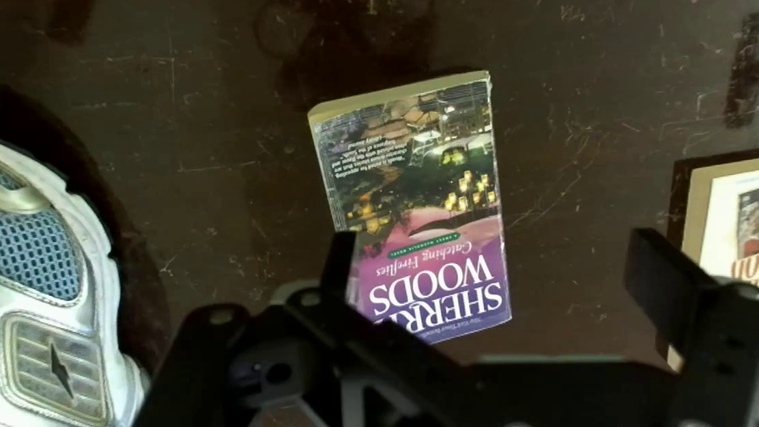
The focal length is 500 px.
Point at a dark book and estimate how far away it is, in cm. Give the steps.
Location: (419, 201)
Edges: (340, 230), (499, 196)
Size in pixels = √((499 - 340)² + (230 - 196)²) = 163 px
Actual size ≈ 10.0 cm
Distance from the camera = focal length × actual size / size in pixels = 500 × 10.0 / 163 = 30.7 cm
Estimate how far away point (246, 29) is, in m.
0.28
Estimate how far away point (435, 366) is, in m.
0.09
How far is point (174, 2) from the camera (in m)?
0.27
